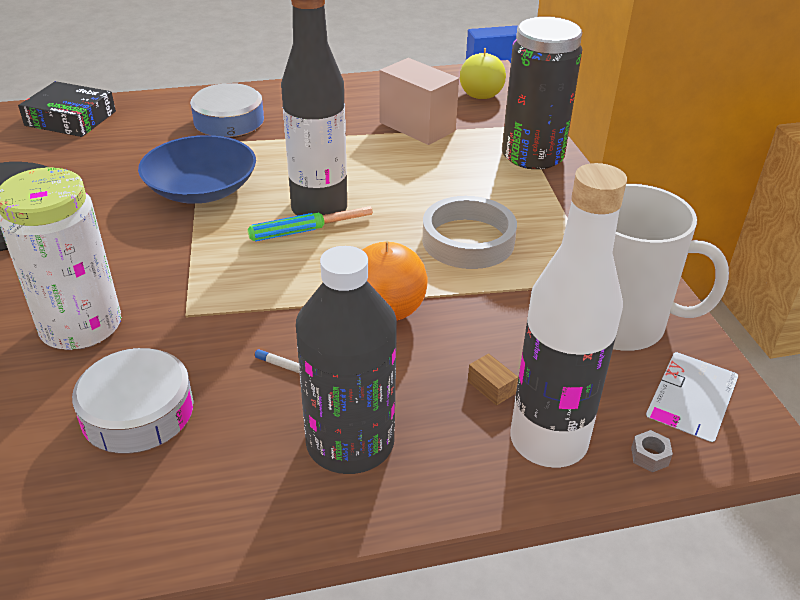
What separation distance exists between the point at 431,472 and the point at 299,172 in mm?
353

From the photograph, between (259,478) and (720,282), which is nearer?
(259,478)

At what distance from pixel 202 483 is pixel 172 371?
92mm

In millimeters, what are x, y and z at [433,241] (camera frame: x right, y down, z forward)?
(32, -56, 792)

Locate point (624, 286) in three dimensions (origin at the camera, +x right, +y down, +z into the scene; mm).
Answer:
(182, -11, 666)

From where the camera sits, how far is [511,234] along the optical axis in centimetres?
79.4

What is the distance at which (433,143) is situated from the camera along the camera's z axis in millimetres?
978

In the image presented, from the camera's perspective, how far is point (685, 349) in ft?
2.332

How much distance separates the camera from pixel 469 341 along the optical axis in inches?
28.11

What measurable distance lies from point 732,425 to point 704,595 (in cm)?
96.9

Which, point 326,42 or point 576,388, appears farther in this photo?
point 326,42

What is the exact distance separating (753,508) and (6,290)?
55.94 inches

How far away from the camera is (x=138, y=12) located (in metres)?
3.567

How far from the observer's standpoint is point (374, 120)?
40.39 inches

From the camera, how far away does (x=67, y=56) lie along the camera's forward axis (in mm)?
3201

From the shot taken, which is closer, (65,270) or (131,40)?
(65,270)

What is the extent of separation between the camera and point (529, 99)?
0.879 meters
